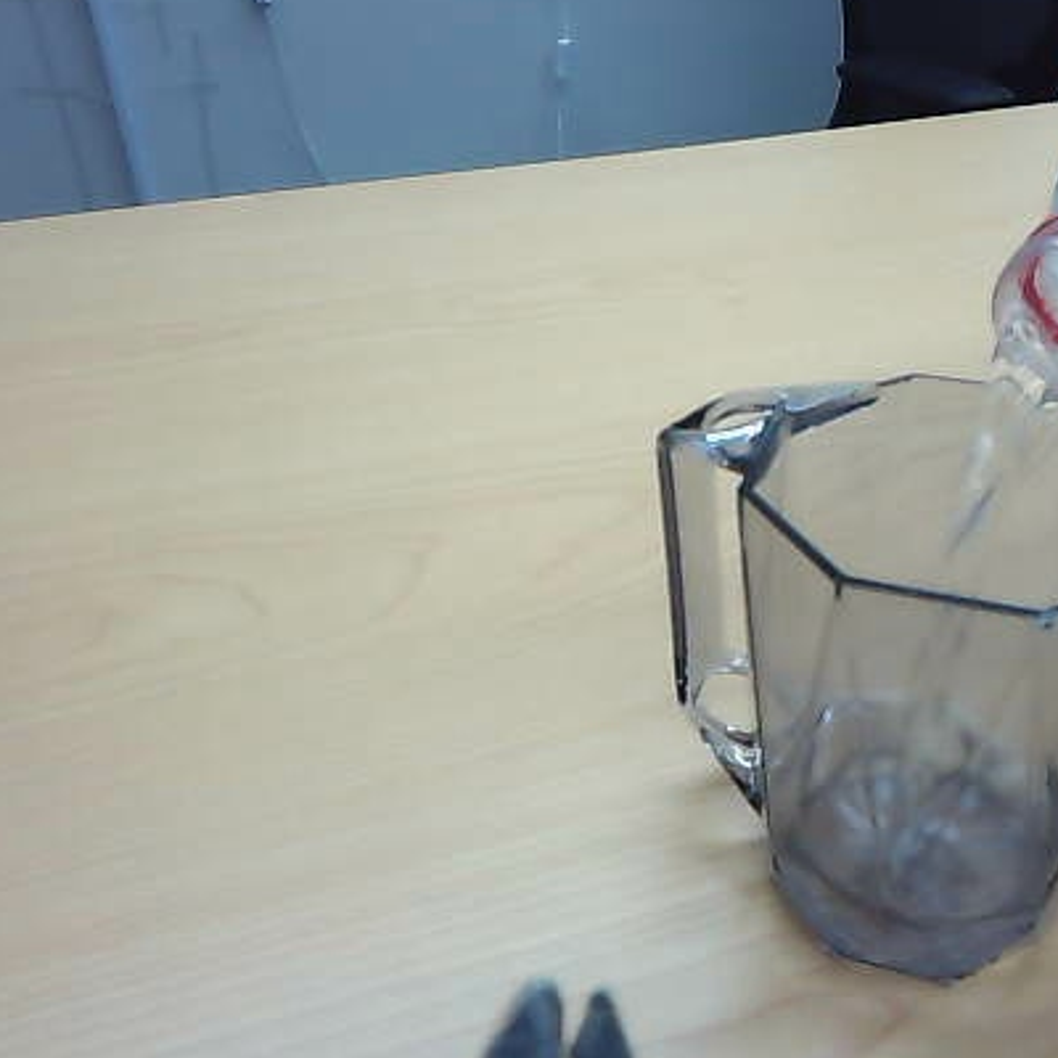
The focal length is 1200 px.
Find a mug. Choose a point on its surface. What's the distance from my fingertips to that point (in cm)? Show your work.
Where the fingertips would meet: pixel (568, 1037), depth ≈ 9.5 cm
Mug: pixel (919, 691), depth ≈ 19.7 cm
Ahead = object depth − fingertip depth = 19.7 − 9.5 = 10.2 cm
Right of the fingertips ≈ 4.7 cm
Down from the fingertips ≈ -1.6 cm
Distance = √(ahead² + right² + down²) = √(10.2² + 4.7² + (-1.6)²) = 11.3 cm
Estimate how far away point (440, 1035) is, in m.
0.239
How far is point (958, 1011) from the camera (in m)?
0.241
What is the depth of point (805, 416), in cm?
23.9
